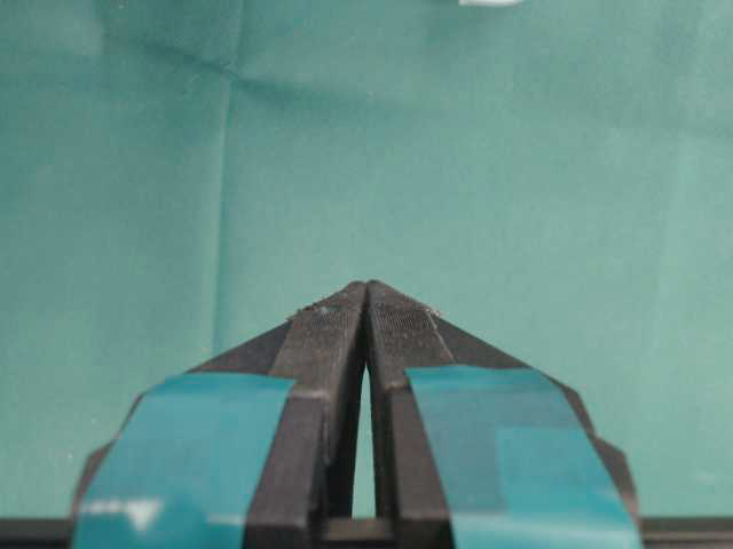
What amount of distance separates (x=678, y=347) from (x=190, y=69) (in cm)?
23.6

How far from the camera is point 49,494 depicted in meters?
0.347

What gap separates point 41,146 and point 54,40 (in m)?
0.045

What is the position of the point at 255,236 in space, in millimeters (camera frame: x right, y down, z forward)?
(-42, -14, 314)

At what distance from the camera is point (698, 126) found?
0.290 m

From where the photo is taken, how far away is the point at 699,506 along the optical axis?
0.319 meters

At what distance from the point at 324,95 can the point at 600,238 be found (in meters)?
0.129

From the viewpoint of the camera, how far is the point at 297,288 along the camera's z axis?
0.317 m

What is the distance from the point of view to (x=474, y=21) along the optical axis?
291mm

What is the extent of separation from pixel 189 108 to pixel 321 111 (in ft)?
0.183

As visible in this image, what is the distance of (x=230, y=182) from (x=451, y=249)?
0.098m

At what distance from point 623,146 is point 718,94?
0.136 ft

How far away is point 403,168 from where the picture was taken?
303mm

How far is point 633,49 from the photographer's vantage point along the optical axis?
28.7 centimetres

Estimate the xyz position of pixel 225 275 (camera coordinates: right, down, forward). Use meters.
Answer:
(-0.056, 0.002, 0.318)

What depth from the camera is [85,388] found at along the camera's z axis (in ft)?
1.097

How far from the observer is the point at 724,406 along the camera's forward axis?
1.017 ft

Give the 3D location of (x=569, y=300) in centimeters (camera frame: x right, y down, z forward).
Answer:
(9.1, 1.3, 30.8)
